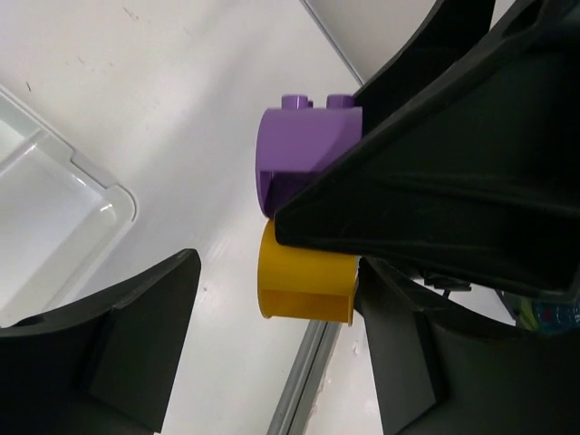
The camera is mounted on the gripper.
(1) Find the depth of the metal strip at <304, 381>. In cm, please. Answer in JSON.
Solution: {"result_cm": 39.5}
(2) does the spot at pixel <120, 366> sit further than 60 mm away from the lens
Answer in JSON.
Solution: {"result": true}
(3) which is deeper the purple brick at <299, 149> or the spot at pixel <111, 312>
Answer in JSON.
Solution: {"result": "purple brick at <299, 149>"}
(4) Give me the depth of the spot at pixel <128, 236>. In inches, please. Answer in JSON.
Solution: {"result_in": 11.4}
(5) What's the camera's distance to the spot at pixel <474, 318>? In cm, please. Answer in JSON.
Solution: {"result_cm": 8.0}
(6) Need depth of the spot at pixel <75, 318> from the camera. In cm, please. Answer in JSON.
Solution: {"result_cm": 7.8}
